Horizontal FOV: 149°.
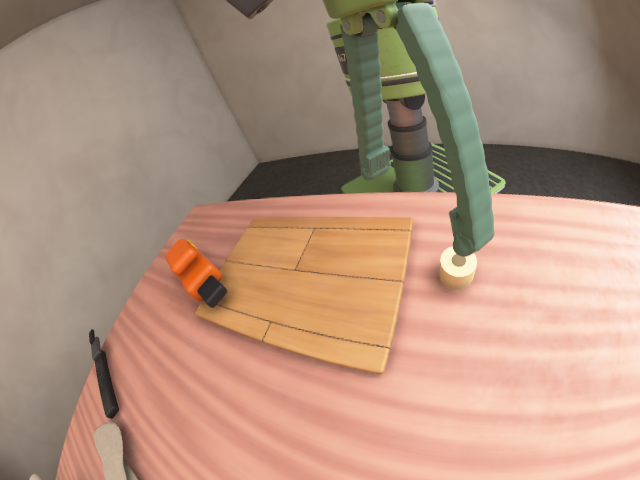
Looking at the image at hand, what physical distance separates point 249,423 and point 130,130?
7.472ft

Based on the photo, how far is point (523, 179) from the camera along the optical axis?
140.0 cm

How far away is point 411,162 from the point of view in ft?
2.654

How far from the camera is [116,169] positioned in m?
1.468

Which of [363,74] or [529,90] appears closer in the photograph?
[363,74]

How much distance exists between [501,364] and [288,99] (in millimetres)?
2605

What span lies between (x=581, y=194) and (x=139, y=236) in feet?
11.829

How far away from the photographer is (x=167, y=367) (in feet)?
1.595

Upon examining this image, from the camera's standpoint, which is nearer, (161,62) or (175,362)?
(175,362)

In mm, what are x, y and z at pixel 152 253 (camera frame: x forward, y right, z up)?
(1844, -1493, -120)

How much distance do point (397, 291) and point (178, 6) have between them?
3281 mm

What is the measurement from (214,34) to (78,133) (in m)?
1.647

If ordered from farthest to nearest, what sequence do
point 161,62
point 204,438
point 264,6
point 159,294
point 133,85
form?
1. point 161,62
2. point 133,85
3. point 159,294
4. point 204,438
5. point 264,6

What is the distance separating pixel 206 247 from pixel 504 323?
842 mm

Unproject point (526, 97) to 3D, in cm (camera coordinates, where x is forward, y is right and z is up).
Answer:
(131.1, 175.1, 120.8)

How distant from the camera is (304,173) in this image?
7.964ft

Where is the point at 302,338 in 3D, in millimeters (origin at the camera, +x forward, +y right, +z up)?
(428, -32, -181)

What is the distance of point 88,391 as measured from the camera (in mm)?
485

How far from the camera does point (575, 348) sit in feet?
0.740

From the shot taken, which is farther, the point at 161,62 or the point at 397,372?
the point at 161,62

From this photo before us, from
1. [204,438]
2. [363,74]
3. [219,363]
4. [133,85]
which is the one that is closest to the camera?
[363,74]

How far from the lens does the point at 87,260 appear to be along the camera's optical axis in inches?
50.72

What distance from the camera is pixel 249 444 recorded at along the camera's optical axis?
321 mm
